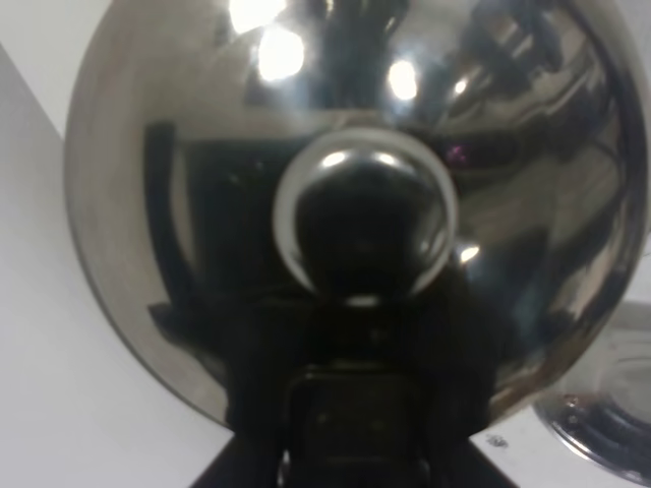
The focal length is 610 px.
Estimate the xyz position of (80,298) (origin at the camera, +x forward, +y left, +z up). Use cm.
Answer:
(40.8, 16.4, -3.3)

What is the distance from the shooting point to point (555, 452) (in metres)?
0.298

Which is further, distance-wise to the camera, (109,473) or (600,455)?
(109,473)

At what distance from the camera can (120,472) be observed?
435 millimetres

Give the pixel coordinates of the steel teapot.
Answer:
[355,202]

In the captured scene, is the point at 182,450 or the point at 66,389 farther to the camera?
the point at 182,450

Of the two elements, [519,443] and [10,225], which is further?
[10,225]

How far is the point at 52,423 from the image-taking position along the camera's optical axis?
398mm

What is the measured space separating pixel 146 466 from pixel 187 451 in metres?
0.035

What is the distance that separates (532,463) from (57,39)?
0.306 meters

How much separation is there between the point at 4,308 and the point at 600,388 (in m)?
0.325

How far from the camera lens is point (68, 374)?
405 millimetres

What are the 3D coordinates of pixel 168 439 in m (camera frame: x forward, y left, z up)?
(0.466, 0.122, -0.144)

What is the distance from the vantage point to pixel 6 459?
375mm

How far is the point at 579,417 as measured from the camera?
0.266 metres

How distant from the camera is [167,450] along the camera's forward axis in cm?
46.5

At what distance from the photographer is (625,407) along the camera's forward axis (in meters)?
0.251

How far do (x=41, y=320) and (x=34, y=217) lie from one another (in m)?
0.065
